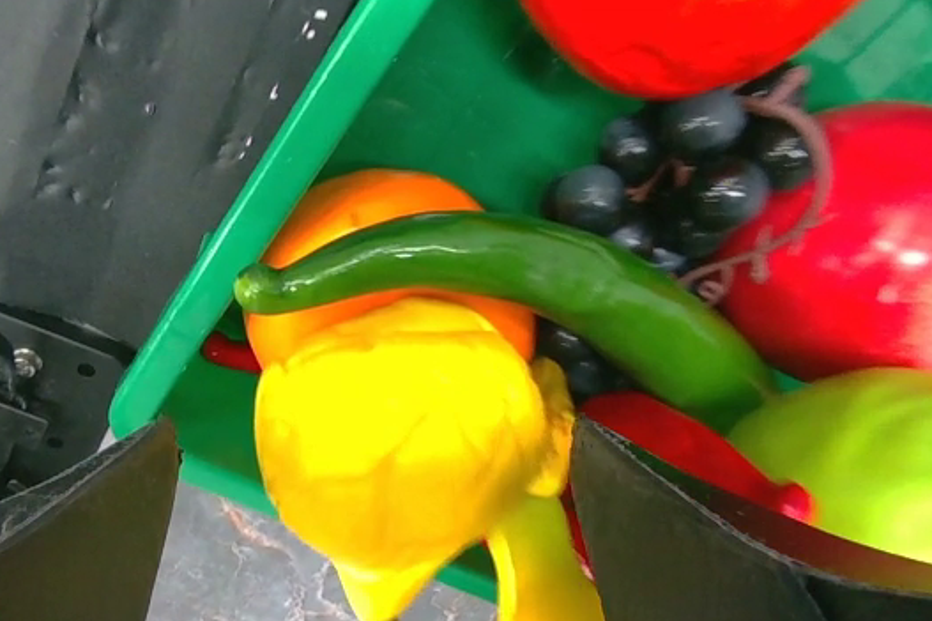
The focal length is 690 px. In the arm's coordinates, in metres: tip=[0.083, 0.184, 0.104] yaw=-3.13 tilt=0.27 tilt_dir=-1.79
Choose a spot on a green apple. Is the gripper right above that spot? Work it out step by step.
Green apple: at (862, 437)
Spot straight below the gripper: (371, 439)
Offset right in the image: about 0.099 m
Offset up in the image: about 0.006 m
Image right, in the arm's axes = (cos(yaw), sin(yaw)) = (cos(-3.13), sin(-3.13)) = (-1.000, -0.012)
Image up, in the arm's axes = (-sin(yaw), cos(yaw)) = (0.012, -1.000)
Move = offset right * image right + offset up * image up = 0.099 * (-1.000, -0.012) + 0.006 * (0.012, -1.000) = (-0.099, -0.007) m
Goal = tip + move = (0.083, 0.184) + (-0.099, -0.007) = (-0.016, 0.177) m
Distance to move = sqrt((-0.099)^2 + (-0.007)^2) = 0.099 m
Lined up (within 0.02 m)? 0.099 >= 0.02, so no
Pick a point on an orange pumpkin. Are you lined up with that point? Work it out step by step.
Orange pumpkin: at (338, 207)
Spot straight below the gripper: (371, 439)
Offset right in the image: about -0.006 m
Offset up in the image: about 0.033 m
Image right, in the arm's axes = (cos(yaw), sin(yaw)) = (cos(-3.13), sin(-3.13)) = (-1.000, -0.012)
Image up, in the arm's axes = (-sin(yaw), cos(yaw)) = (0.012, -1.000)
Move = offset right * image right + offset up * image up = -0.006 * (-1.000, -0.012) + 0.033 * (0.012, -1.000) = (0.006, -0.033) m
Goal = tip + move = (0.083, 0.184) + (0.006, -0.033) = (0.089, 0.151) m
Distance to move = sqrt(0.006^2 + (-0.033)^2) = 0.034 m
Lined up (within 0.02 m)? 0.034 >= 0.02, so no
